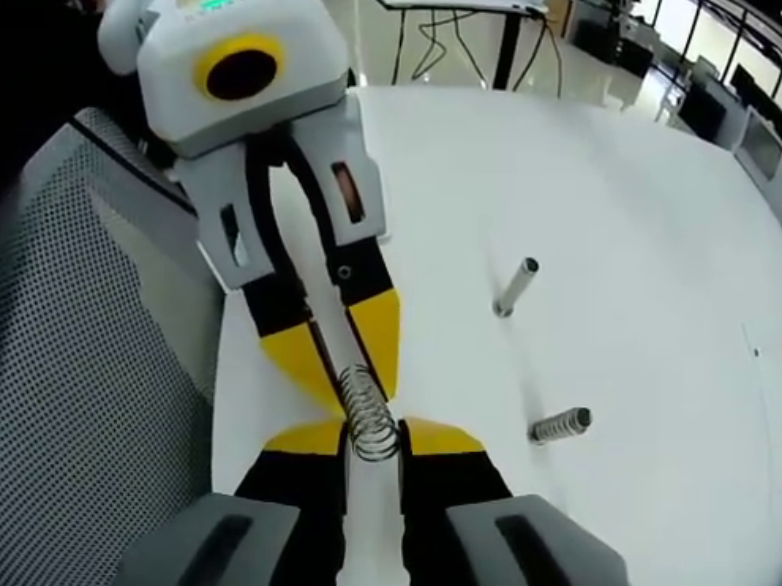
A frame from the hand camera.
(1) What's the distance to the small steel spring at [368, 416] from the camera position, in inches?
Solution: Its depth is about 4.6 inches.
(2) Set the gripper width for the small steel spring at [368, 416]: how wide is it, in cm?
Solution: My estimate is 1.6 centimeters.
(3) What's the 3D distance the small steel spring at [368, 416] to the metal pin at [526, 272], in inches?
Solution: Roughly 5.2 inches in a straight line.
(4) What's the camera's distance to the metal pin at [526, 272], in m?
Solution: Around 0.187 meters.
